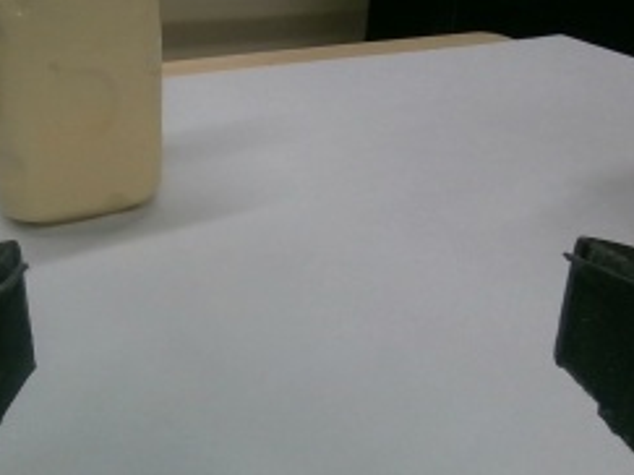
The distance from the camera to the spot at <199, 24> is 164 centimeters.
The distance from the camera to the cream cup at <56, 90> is 22 centimeters.
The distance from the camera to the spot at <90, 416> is 18 centimeters.
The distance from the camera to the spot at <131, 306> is 23 centimeters.
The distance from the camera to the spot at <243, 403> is 19 centimeters.
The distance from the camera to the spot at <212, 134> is 37 centimeters.
